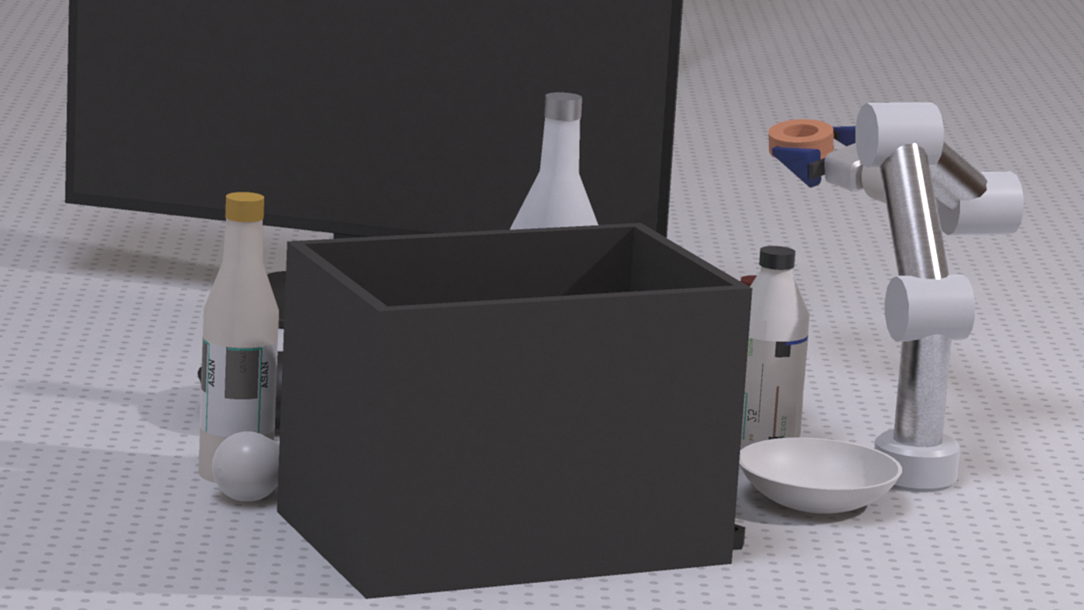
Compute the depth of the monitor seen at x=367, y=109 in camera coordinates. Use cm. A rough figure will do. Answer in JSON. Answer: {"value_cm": 323}
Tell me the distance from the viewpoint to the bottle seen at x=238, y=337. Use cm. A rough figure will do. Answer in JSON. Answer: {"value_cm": 274}
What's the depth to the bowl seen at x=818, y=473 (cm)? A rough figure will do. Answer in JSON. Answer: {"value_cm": 286}
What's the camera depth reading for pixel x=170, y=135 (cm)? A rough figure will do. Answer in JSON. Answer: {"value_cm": 328}
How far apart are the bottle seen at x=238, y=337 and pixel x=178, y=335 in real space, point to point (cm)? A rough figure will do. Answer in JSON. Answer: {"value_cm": 44}
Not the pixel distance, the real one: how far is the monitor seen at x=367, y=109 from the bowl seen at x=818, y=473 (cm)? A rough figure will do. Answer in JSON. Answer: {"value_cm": 63}
